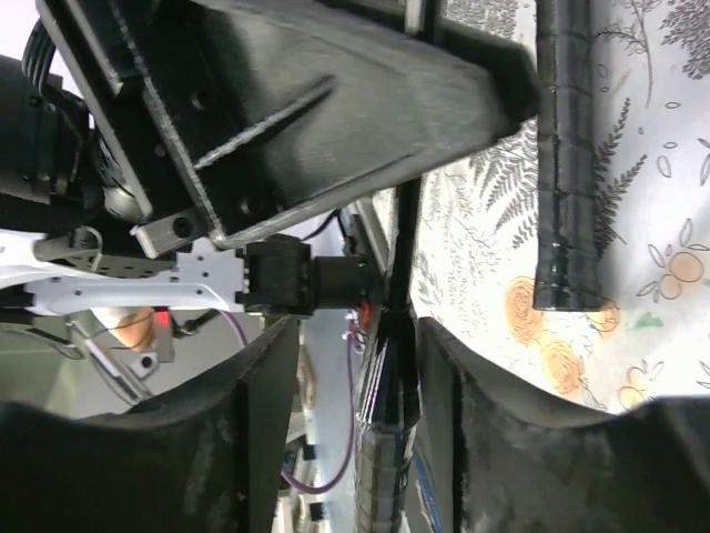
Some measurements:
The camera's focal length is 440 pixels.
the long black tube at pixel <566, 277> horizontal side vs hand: right
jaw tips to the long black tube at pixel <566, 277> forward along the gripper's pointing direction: 4 cm
